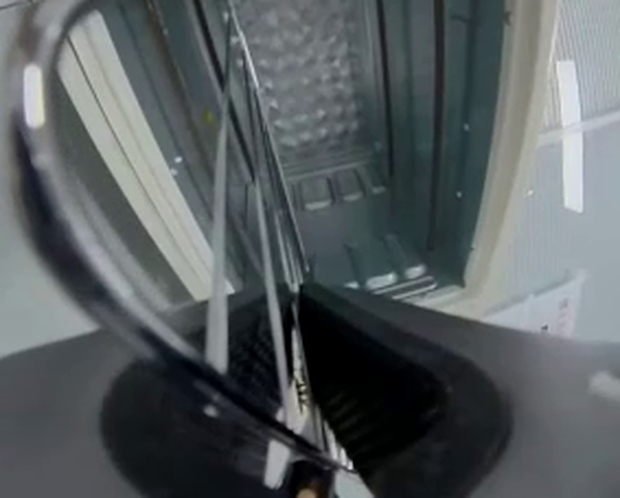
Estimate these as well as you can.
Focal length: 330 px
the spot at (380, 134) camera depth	43 centimeters
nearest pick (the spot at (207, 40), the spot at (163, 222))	The spot at (163, 222)
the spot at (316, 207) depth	43 centimeters
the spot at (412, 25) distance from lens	27 centimeters
